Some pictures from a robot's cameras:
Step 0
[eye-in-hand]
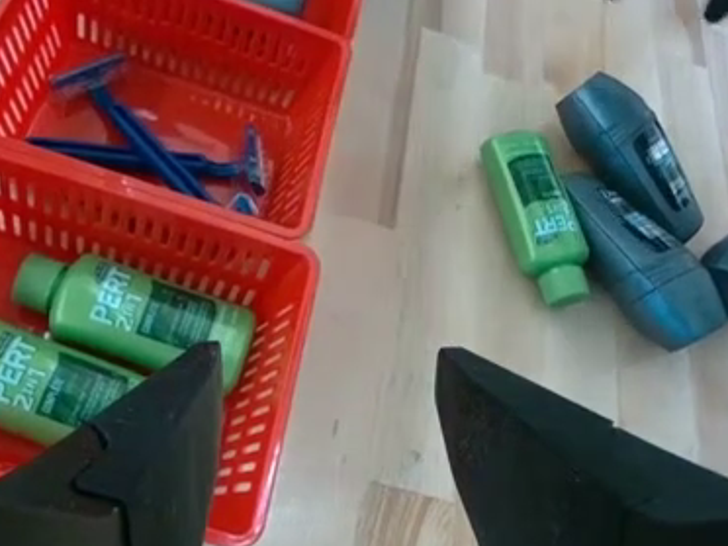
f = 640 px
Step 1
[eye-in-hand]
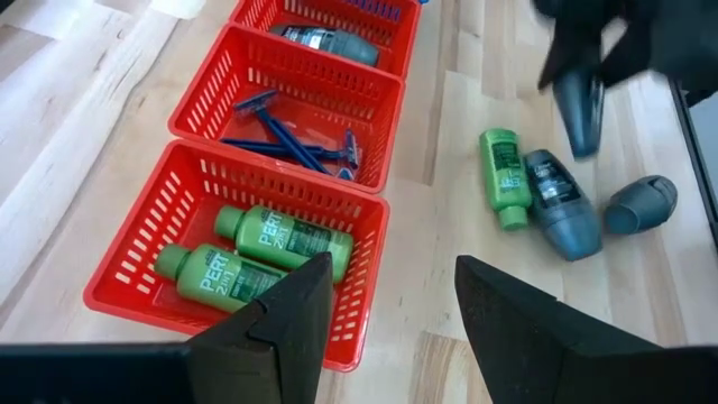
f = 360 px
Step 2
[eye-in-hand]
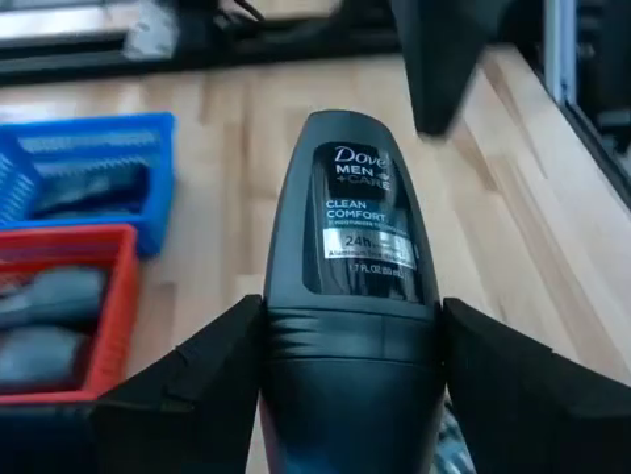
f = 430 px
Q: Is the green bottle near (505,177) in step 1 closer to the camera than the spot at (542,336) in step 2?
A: no
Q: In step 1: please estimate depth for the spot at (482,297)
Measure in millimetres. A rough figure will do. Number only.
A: 87
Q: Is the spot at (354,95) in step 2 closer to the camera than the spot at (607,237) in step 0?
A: no
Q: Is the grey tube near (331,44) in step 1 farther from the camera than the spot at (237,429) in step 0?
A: yes
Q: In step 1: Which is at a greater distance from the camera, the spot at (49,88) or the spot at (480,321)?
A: spot at (49,88)
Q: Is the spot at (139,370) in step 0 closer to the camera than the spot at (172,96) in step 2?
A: yes
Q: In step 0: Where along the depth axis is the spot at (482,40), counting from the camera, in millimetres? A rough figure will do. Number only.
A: 412
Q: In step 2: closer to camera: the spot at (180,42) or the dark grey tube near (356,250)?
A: dark grey tube near (356,250)
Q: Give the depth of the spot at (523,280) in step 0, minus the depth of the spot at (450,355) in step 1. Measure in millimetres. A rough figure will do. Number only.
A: 73
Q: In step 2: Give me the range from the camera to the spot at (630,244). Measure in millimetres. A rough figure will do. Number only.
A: 318
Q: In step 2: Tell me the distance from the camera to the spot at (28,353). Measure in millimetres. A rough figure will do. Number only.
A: 240
